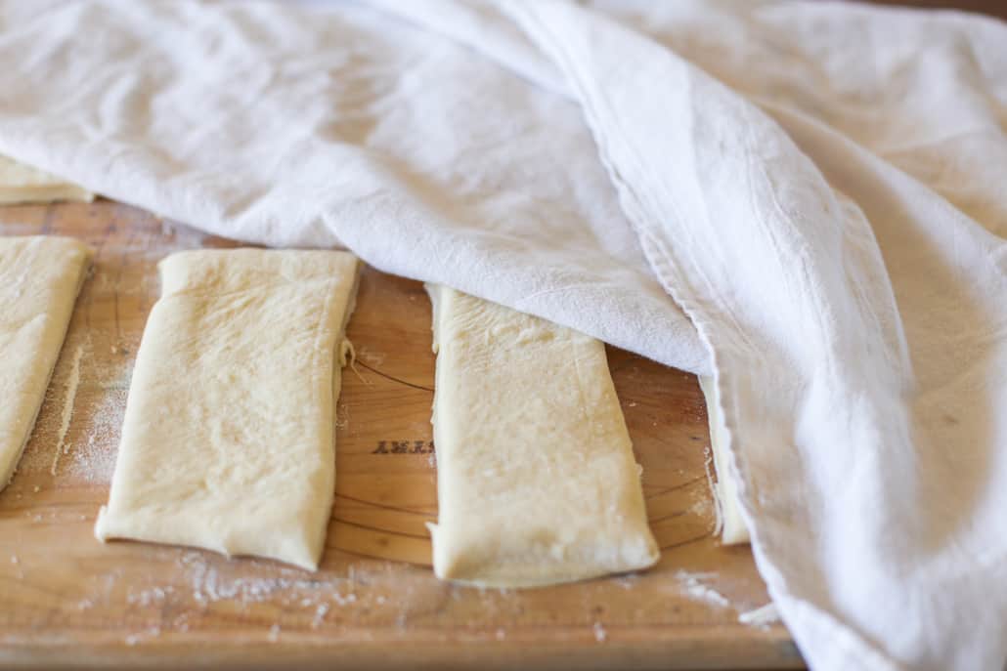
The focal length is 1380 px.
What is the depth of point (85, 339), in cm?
52.6
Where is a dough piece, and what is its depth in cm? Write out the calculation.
Pixel: (237, 406)
Opposite edges: (200, 545), (273, 253)
Apparent span = √((273 - 200)² + (545 - 253)²) = 301 px
Physical span ≈ 10.5 cm
Distance from the camera = focal length × physical span / apparent span = 1380 × 10.5 / 301 = 48.1 cm
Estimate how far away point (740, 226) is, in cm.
50.7
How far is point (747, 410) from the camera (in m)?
0.465
